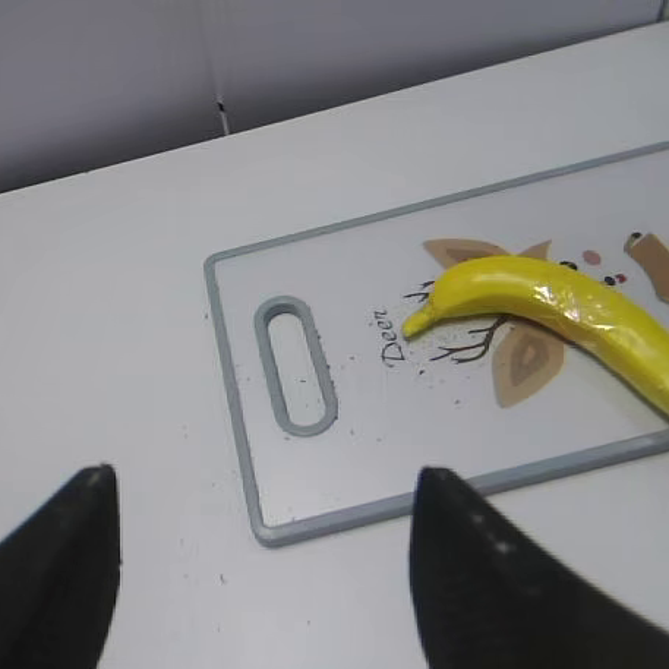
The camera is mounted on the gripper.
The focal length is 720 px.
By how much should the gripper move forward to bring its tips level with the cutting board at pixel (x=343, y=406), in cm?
30.2 centimetres
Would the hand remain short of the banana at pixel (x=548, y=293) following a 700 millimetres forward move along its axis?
no
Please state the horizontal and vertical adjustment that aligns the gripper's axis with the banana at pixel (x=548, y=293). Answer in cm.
right by 17.5 centimetres, then down by 6.0 centimetres
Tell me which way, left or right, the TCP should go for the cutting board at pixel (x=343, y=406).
right
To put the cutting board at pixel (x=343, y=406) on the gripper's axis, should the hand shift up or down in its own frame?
down
